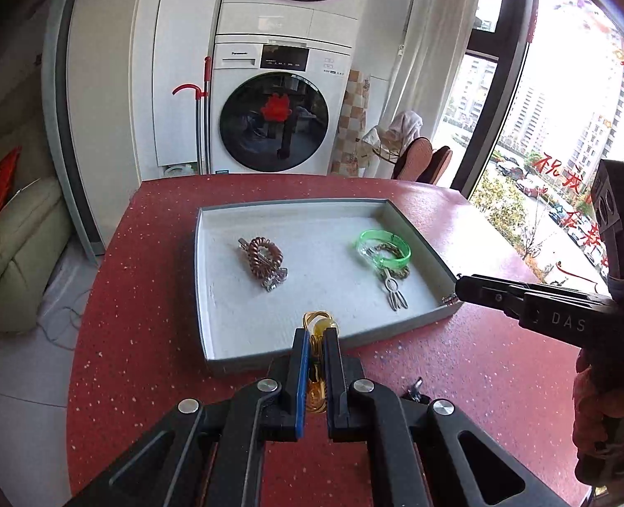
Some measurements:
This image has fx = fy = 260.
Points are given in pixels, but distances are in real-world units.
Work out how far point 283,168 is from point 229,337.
It comes to 1.107m.
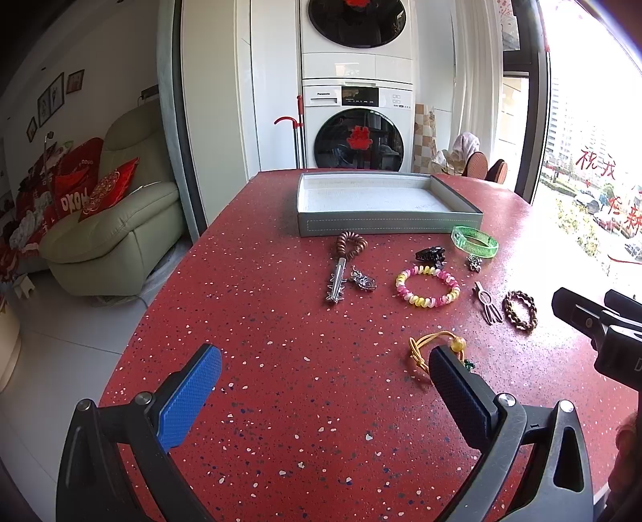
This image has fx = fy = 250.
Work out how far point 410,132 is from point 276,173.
It comes to 0.949m.
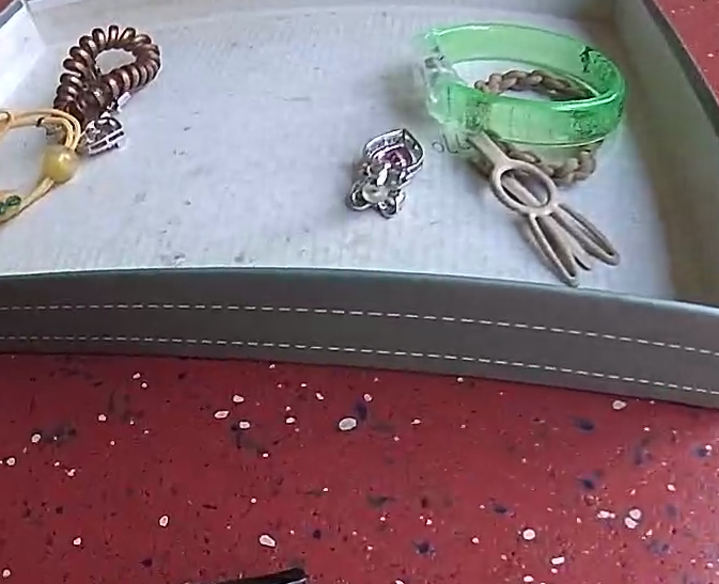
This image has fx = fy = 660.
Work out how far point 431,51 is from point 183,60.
It comes to 0.108m.
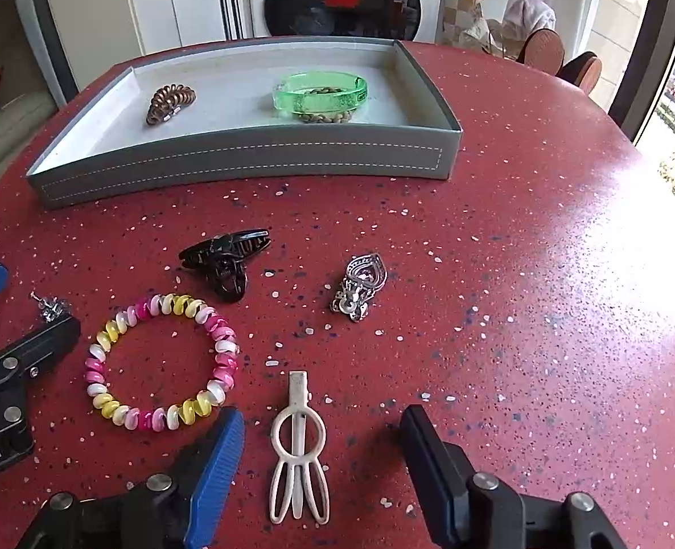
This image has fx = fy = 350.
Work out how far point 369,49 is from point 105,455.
It comes to 0.390m.
